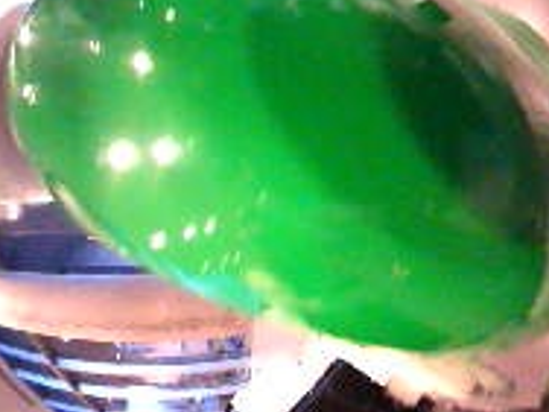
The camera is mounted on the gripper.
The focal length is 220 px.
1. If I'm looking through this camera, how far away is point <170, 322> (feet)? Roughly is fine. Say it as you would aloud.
five feet
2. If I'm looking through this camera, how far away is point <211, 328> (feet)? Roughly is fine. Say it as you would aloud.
five feet
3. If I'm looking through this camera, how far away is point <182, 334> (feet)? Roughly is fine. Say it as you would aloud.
five feet
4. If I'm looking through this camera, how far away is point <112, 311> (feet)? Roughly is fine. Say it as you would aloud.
four feet
